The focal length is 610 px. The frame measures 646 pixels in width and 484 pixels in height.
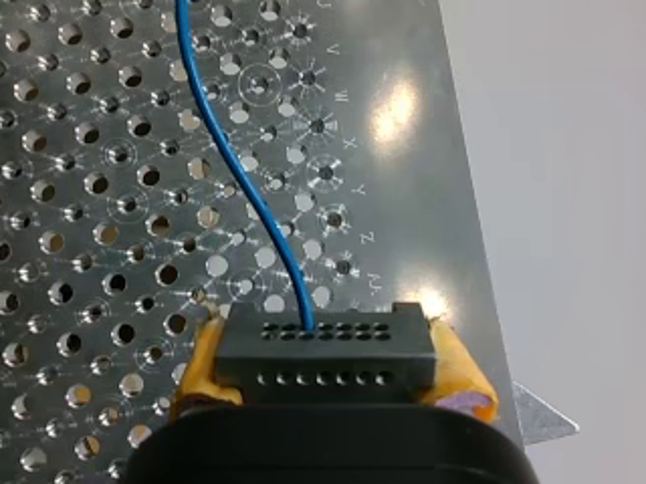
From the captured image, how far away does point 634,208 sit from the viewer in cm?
28.0

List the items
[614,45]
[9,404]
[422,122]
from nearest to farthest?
[9,404], [422,122], [614,45]

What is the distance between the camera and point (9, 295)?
232 mm

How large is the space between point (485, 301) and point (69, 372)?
17.0cm

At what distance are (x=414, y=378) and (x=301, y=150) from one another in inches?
6.45

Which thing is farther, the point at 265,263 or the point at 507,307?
the point at 507,307

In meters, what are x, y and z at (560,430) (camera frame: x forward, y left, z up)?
(0.272, -0.106, -0.084)

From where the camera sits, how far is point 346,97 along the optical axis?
256mm

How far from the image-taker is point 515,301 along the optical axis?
0.883 ft

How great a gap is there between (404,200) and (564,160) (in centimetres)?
7.9

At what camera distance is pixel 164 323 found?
9.38 inches

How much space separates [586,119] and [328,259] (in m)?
0.135

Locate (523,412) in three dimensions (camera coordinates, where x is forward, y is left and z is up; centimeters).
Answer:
(26.9, -8.9, -7.6)

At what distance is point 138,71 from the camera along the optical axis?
246mm

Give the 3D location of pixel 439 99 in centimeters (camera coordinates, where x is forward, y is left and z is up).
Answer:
(26.2, -4.9, 6.1)

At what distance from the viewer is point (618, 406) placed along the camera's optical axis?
0.275 metres

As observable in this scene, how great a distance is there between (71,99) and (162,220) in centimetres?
5.9

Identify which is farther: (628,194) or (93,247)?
(628,194)

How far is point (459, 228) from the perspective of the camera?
0.259m

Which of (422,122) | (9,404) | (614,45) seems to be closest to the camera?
(9,404)

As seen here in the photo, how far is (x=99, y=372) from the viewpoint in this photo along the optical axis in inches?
9.19

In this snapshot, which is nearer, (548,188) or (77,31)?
(77,31)

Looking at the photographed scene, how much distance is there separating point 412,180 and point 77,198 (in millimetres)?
136
